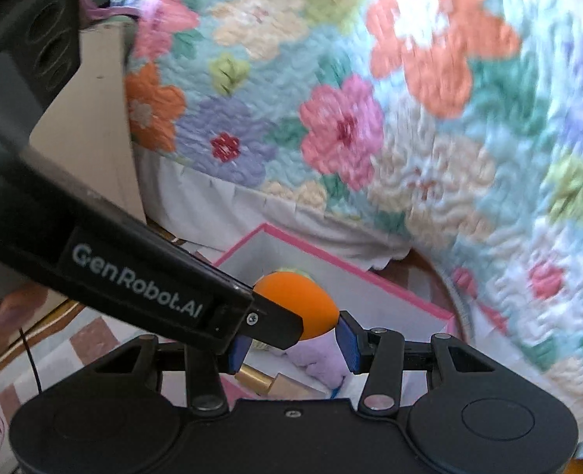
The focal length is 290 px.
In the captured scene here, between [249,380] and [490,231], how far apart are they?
30.6cm

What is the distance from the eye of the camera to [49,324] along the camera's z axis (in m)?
0.33

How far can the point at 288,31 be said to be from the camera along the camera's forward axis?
334 mm

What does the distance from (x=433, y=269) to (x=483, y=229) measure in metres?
0.12

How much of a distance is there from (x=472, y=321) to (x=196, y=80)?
0.48 m

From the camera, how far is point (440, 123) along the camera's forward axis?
22.1 cm

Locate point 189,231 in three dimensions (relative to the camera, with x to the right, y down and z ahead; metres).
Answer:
(-0.179, -0.011, 0.489)

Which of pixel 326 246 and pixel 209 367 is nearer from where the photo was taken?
pixel 209 367

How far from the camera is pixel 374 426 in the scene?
4.9 cm

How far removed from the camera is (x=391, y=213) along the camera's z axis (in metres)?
0.34

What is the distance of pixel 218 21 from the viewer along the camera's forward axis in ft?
1.08

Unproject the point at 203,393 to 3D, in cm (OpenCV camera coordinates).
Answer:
(-2.1, 3.6, 5.9)

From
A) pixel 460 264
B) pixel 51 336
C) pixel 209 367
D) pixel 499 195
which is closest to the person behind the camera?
pixel 209 367

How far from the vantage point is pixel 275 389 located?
0.30m

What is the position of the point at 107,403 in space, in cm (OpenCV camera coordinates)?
(-4.3, 3.7, 4.8)

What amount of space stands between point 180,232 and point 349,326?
440 millimetres

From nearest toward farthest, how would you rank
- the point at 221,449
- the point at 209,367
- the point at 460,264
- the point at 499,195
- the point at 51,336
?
the point at 221,449 → the point at 209,367 → the point at 499,195 → the point at 460,264 → the point at 51,336

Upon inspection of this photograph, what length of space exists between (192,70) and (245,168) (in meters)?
0.17

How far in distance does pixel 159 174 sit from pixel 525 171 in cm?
51.8

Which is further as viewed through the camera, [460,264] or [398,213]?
[398,213]

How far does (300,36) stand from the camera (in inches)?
13.22

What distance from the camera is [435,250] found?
31.4 centimetres

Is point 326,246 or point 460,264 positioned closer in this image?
point 460,264
